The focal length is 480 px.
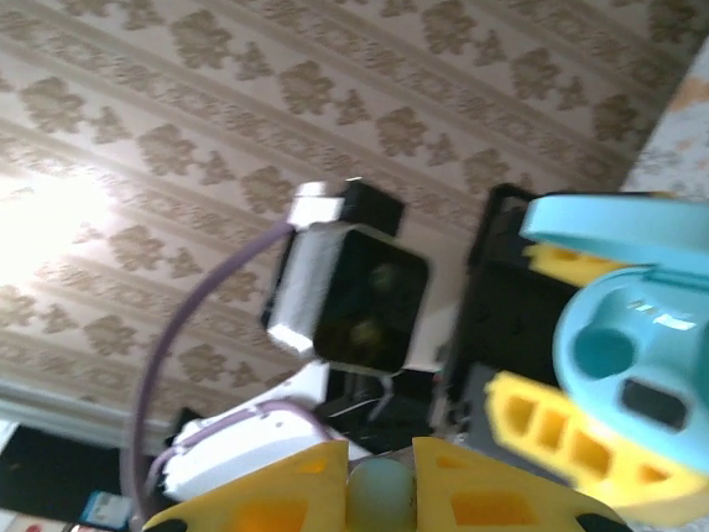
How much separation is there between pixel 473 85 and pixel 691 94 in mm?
263

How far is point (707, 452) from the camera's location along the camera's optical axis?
3.69 inches

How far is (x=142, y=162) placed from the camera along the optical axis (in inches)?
25.00

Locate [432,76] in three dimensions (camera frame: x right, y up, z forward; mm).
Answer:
(102, 249, 634)

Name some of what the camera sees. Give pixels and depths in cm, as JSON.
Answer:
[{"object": "charging case", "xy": [667, 354], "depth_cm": 10.4}]

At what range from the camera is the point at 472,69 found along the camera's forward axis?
636 millimetres

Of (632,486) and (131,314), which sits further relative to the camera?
(131,314)

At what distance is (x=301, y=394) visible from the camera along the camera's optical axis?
333 mm

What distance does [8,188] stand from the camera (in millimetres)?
629

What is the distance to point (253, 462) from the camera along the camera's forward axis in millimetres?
342

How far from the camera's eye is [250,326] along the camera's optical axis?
2.369 ft

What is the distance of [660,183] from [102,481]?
3.146 feet

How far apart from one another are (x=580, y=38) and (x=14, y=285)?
0.835 m

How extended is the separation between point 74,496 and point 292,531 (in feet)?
3.084

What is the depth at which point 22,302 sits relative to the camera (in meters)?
0.679

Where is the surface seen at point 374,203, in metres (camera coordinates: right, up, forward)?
(0.007, 0.020, 0.159)

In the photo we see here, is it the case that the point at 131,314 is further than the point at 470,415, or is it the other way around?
the point at 131,314
